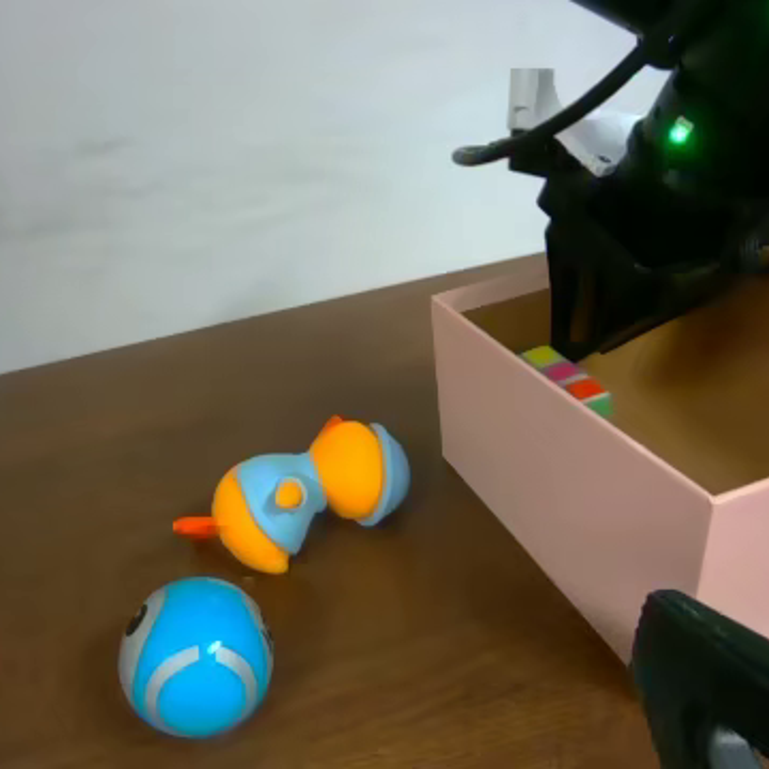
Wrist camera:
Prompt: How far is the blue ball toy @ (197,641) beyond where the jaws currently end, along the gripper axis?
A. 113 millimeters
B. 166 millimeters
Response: A.

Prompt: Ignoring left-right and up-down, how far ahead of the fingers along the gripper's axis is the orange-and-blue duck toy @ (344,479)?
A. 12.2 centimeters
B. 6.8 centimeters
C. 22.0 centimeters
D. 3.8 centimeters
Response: C.

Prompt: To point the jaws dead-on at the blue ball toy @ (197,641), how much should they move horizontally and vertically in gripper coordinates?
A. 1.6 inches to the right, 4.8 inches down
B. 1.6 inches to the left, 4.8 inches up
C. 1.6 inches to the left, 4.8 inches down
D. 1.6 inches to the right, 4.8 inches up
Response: C.

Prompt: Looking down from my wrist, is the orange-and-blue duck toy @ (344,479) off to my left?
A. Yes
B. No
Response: B.

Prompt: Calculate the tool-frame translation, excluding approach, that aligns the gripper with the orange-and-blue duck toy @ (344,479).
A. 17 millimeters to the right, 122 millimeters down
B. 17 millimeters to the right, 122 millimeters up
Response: A.

